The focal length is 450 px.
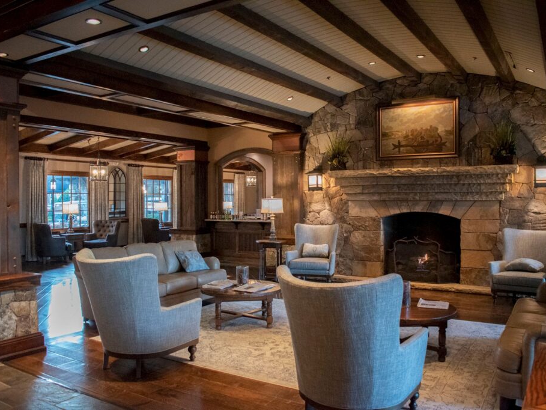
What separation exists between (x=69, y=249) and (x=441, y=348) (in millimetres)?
9533

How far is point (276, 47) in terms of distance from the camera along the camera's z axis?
5520mm

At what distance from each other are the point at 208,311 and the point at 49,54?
135 inches

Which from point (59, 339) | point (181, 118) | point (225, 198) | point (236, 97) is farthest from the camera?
point (225, 198)

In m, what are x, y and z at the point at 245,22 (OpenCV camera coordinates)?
(-0.27, -1.84, 4.55)

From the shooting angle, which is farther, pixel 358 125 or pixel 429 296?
pixel 358 125

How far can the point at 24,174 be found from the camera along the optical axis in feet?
36.5

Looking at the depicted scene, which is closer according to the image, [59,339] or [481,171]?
[59,339]

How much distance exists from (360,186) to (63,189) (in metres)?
8.38

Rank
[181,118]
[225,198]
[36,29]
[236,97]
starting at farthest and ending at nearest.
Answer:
[225,198], [181,118], [236,97], [36,29]

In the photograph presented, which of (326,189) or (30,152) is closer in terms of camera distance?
(326,189)

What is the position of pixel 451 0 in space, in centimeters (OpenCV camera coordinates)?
(163, -187, 413)

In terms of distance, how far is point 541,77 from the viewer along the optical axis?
19.4ft

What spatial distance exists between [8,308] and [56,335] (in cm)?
82

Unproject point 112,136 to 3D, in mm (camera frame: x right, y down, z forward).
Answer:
(-3026, -1281, 8486)

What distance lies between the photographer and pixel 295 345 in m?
2.62

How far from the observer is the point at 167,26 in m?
4.49

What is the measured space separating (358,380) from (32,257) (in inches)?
417

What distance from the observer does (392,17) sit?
4.87m

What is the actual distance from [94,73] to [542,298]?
511cm

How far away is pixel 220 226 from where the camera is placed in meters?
10.4

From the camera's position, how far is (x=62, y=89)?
17.9 ft

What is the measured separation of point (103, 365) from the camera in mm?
3837
